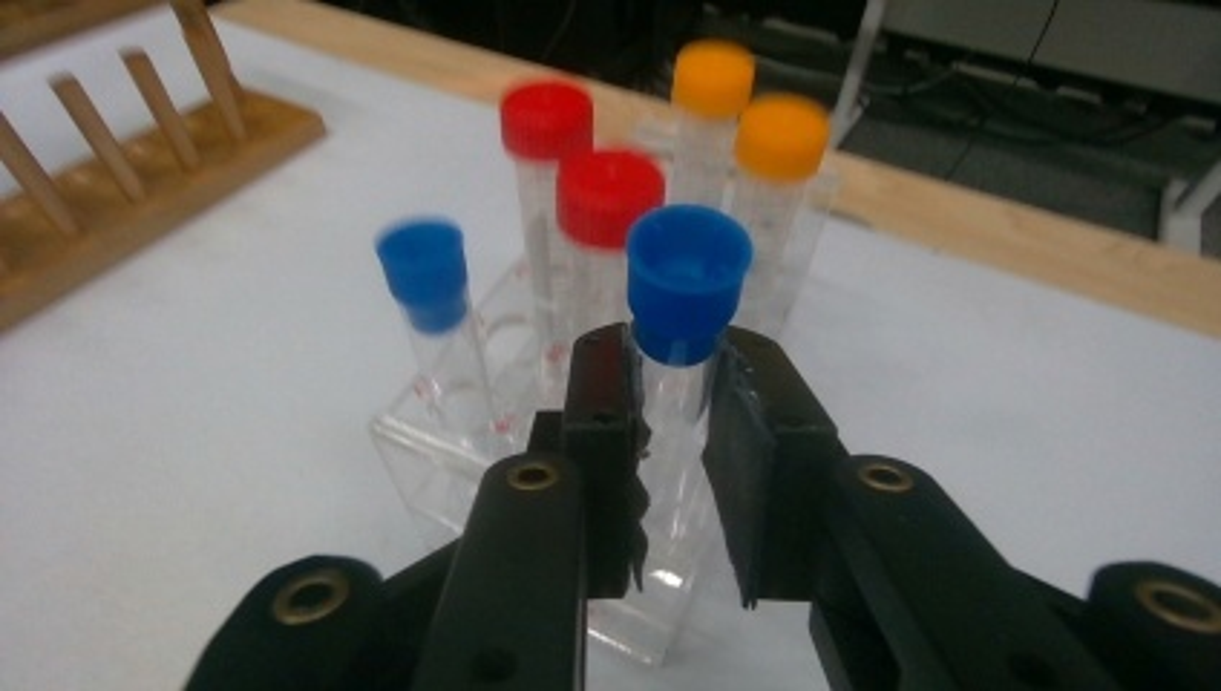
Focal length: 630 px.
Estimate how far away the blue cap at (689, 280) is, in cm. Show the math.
Real size ≈ 2.0 cm
Opposite edges: (689, 205), (689, 364)
Apparent size = 364 - 205 = 159 px
Distance from the camera = focal length * real size / apparent size = 630 * 2.0 / 159 = 7.9 cm
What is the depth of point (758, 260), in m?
0.168
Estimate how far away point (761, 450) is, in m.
0.074
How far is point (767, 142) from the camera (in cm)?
14.1
